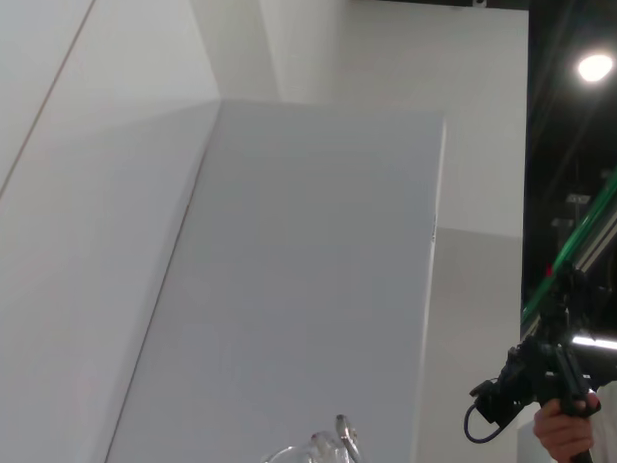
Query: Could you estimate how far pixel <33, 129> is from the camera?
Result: It's 57cm away.
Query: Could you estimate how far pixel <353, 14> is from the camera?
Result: It's 280cm away.
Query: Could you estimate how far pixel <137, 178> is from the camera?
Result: It's 79cm away.
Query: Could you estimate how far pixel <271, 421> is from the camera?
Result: It's 80cm away.
